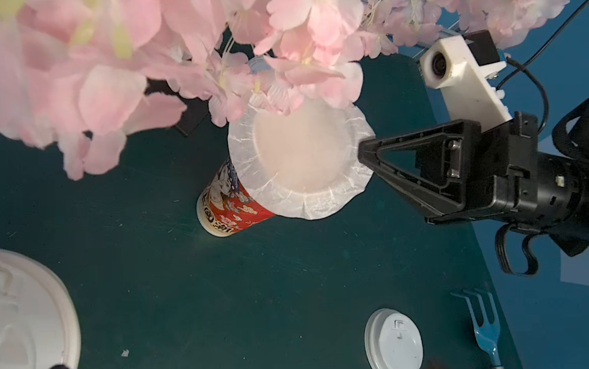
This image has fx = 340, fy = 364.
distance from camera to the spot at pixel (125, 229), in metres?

0.335m

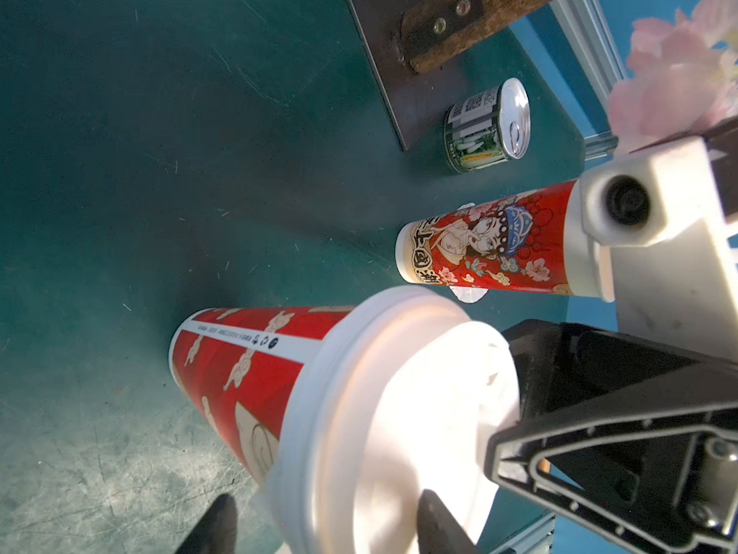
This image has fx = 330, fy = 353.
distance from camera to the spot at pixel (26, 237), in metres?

0.148m

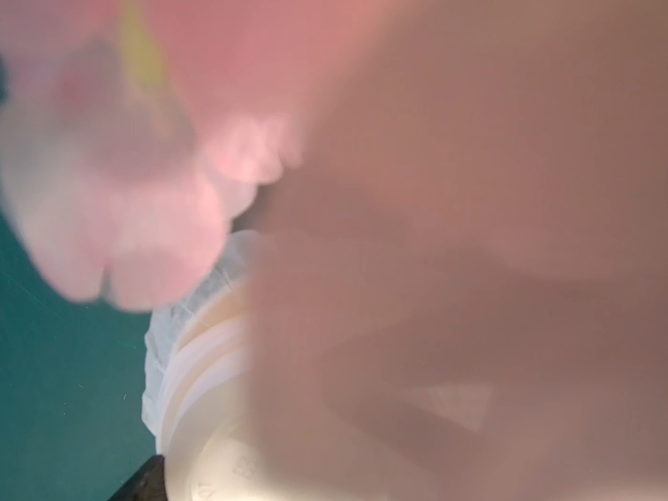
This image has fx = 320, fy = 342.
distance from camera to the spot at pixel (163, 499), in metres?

0.078m

